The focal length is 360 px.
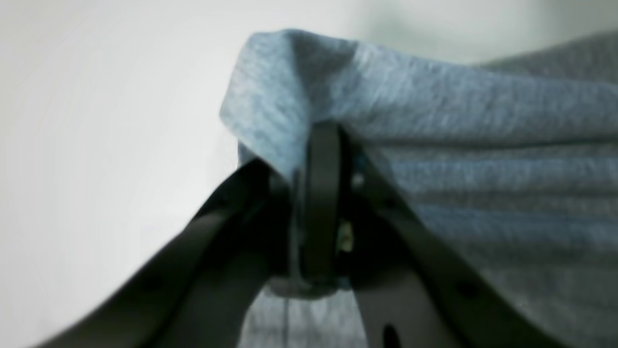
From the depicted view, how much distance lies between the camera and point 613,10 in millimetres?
146

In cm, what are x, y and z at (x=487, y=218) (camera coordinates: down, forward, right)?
(1.8, 14.7, 7.3)

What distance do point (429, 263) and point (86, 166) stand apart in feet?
0.621

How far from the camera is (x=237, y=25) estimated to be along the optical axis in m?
0.173

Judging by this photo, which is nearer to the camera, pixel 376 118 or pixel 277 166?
pixel 277 166

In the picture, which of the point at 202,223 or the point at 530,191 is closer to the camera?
the point at 202,223

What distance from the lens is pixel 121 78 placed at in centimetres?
18.6

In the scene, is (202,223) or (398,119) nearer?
(202,223)

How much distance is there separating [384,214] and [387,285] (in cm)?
1.6

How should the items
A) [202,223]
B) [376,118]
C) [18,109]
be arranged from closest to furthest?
[202,223], [376,118], [18,109]

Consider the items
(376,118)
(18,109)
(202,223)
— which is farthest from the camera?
(18,109)

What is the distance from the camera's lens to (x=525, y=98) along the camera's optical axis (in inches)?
5.41

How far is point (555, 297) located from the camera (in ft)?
0.481

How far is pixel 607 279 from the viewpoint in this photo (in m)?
0.143

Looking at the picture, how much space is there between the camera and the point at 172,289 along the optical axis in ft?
0.204

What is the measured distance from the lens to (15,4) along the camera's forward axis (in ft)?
0.628

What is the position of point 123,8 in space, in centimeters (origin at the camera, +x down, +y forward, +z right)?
(-8.4, 18.2, -9.4)

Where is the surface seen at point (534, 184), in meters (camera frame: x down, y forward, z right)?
(0.004, 0.144, 0.091)

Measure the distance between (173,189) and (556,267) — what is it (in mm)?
178

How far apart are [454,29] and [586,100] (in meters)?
0.060

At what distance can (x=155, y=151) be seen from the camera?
0.186 m

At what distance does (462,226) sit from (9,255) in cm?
24.0

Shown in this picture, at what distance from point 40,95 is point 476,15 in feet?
0.729
